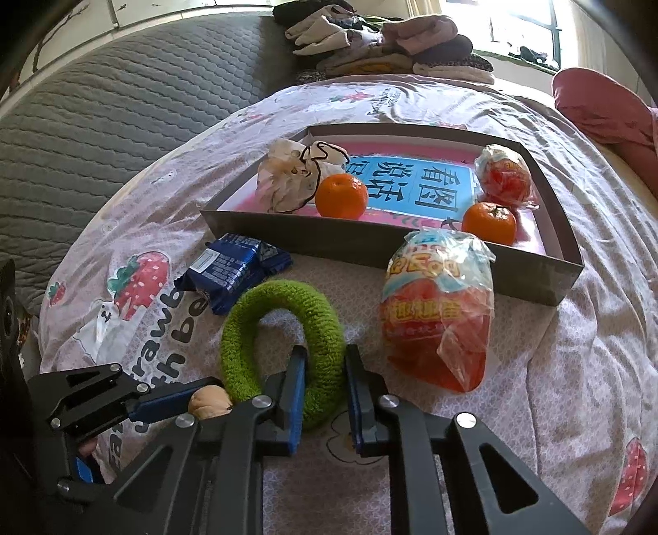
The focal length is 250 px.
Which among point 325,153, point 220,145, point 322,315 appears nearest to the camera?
point 322,315

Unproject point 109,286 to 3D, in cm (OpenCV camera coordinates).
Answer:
(-25.2, -0.2, 21.3)

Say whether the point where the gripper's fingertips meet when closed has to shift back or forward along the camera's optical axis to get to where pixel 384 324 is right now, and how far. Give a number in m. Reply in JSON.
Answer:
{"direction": "back", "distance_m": 0.029}

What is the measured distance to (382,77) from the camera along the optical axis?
62.0 centimetres

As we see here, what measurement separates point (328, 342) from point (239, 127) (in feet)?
2.011

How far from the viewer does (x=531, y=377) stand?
9.4cm

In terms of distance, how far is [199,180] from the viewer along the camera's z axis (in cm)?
31.8

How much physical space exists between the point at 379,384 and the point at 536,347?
0.098 meters

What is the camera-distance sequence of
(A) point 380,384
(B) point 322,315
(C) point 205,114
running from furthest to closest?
(C) point 205,114 → (B) point 322,315 → (A) point 380,384

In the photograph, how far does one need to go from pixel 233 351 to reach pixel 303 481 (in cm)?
7.7

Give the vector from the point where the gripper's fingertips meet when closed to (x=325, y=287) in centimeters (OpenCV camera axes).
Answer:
(-0.2, -3.7, 3.1)

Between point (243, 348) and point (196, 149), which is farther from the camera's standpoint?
point (196, 149)

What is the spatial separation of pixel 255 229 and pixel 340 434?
6.03 inches

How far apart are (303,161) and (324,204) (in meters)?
0.061

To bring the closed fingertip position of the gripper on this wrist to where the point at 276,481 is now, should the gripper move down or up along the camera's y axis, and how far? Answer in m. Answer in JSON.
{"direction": "down", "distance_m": 0.060}

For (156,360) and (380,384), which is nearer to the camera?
(380,384)

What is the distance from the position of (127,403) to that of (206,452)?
0.076m

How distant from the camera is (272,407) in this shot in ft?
0.250

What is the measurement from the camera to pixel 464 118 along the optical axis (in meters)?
0.332

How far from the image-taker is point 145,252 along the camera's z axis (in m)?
0.241

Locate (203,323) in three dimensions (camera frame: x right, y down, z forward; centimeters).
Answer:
(-8.7, 2.5, 16.4)

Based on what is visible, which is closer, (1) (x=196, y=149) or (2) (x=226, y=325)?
(2) (x=226, y=325)

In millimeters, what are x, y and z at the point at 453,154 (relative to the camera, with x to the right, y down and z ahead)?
(155, -163, 249)

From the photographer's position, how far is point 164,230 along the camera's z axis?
27.0cm

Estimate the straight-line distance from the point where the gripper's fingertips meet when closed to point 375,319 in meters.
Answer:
0.034

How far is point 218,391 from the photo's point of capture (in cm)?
11.3

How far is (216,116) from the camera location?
72.0cm
